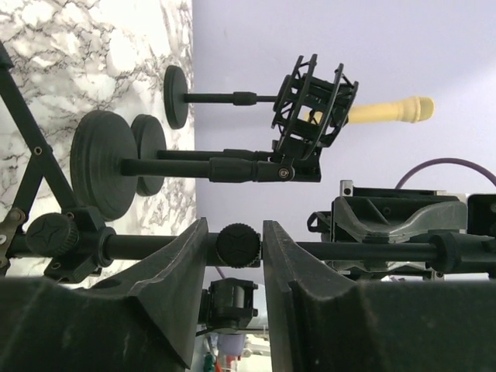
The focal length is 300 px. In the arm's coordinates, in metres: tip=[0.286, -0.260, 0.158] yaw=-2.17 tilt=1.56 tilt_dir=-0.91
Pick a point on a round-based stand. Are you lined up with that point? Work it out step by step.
Round-based stand: pixel (104, 139)
Where the gripper would land if lowered vertically: (54, 229)
Error right in the picture ≈ 0.088 m
Error up in the picture ≈ 0.107 m
Picture right, in the arm's axes = (cos(yaw), sin(yaw)) = (cos(-2.17), sin(-2.17)) = (-0.564, -0.826)
Picture up, in the arm's axes = (-sin(yaw), cos(yaw)) = (0.826, -0.564)
Move = error right × picture right + error up × picture up = 0.088 × (-0.564, -0.826) + 0.107 × (0.826, -0.564) = (0.039, -0.133) m
Target = tip + move = (0.286, -0.260) + (0.039, -0.133) = (0.325, -0.393) m
Length of the move = √(0.039² + (-0.133)²) = 0.139 m
Lined up (within 0.02 m)? 0.139 ≥ 0.02, so no
